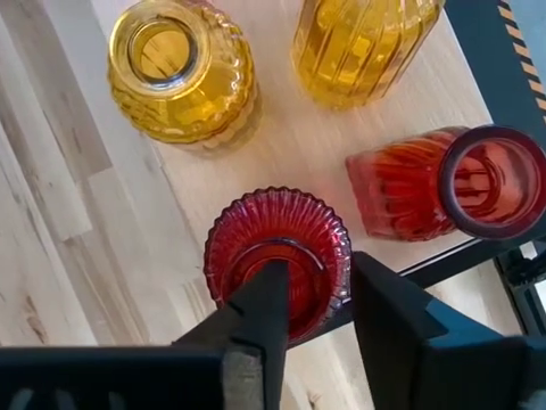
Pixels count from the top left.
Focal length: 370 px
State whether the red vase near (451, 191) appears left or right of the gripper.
To center on the red vase near (451, 191), the arm must translate right.

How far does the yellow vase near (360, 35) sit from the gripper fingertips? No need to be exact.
From the end effector fingertips to the yellow vase near (360, 35) it is 96 mm.

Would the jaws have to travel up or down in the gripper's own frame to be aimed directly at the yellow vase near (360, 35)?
In the gripper's frame, the vertical direction toward the yellow vase near (360, 35) is up.

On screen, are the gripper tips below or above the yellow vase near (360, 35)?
In the picture, the gripper tips are below the yellow vase near (360, 35).

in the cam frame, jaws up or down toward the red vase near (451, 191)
In the gripper's camera frame, the direction toward the red vase near (451, 191) is up.

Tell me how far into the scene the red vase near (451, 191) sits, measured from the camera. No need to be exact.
The red vase near (451, 191) has a depth from the camera of 119 mm.

